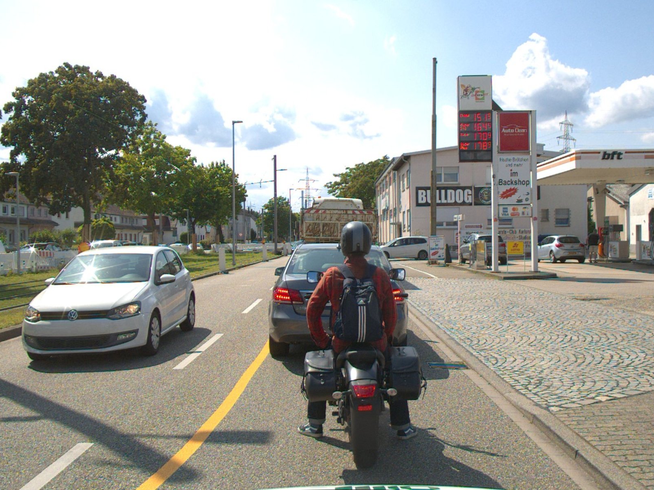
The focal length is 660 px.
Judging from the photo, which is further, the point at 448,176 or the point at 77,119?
the point at 448,176

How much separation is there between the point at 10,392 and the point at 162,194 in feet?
190

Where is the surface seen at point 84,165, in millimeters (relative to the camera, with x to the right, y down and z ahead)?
(-14851, -4663, 41045)

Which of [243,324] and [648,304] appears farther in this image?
[648,304]

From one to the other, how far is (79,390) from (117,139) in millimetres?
38225

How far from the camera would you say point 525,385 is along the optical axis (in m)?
6.94

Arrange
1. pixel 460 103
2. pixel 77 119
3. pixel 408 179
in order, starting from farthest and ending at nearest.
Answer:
pixel 408 179
pixel 77 119
pixel 460 103

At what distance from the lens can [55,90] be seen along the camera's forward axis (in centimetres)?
3964

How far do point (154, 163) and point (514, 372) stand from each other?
5215 centimetres

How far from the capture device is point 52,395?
687 centimetres

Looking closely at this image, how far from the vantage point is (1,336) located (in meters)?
11.2

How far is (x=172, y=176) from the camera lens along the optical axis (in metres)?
59.2

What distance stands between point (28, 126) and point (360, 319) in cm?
4017

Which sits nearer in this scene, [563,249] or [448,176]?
[563,249]

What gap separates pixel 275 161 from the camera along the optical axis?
70.0 m

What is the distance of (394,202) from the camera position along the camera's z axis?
207ft

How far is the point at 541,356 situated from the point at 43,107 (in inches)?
1513

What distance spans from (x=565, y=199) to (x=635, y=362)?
180 ft

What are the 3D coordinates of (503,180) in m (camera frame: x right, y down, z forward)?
(6.87, -2.39, 25.43)

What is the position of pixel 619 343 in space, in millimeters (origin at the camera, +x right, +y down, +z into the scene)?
(4020, 1292, 8938)

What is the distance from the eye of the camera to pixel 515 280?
22.0m

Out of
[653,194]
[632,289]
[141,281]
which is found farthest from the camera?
[653,194]

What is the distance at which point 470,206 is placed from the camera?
49418 mm
